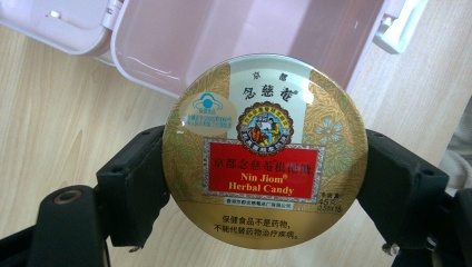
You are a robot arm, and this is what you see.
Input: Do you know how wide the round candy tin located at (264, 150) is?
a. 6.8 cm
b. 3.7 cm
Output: a
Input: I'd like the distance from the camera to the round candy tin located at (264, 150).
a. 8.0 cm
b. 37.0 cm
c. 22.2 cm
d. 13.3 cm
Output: a
